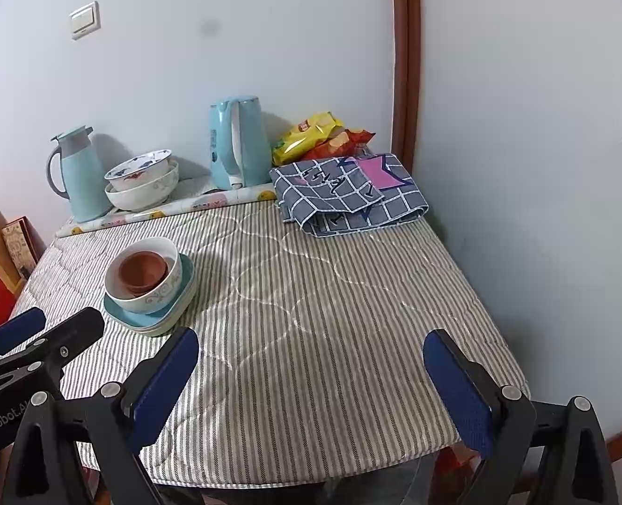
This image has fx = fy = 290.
I wonder if the spot at pixel (456, 193) is further away from the camera than the white bowl seen at (150, 298).
A. No
B. Yes
Answer: B.
What is the distance between the camera and the spot at pixel (190, 228)?
A. 82 cm
B. 53 cm
Answer: B.
farther from camera: the spot at pixel (376, 308) than the spot at pixel (246, 169)?
A. Yes
B. No
Answer: B.
What's the distance from my viewpoint to the spot at pixel (296, 445)?
A. 25 cm
B. 14 cm
Answer: A.
Say the depth of the spot at pixel (196, 423).
A. 26 cm
B. 7 cm
C. 13 cm
Answer: A.
how far is the spot at pixel (246, 169) from the white bowl seen at (150, 298) in real life
A. 9 cm
B. 18 cm
C. 5 cm
D. 36 cm
Answer: D.
From where this photo was taken, how far away is the spot at pixel (264, 173)?
A. 119 cm
B. 61 cm
C. 229 cm
Answer: B.
